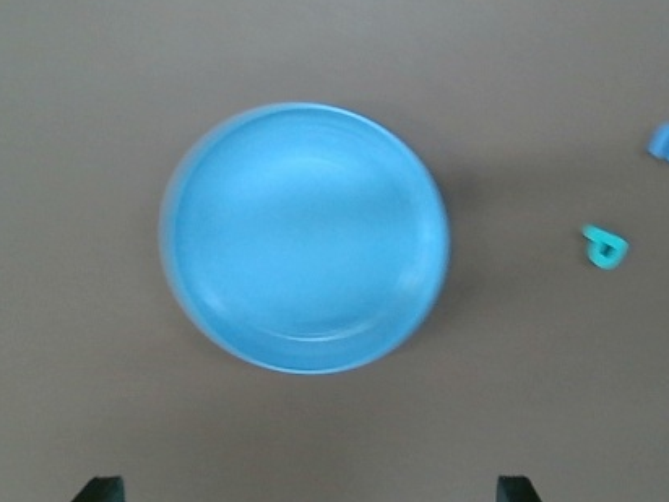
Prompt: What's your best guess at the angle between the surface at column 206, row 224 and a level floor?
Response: approximately 22°

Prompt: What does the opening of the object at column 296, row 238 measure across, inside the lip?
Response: approximately 19 cm

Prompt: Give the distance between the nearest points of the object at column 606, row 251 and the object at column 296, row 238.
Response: approximately 10 cm

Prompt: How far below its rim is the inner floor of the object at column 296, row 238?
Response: approximately 2 cm

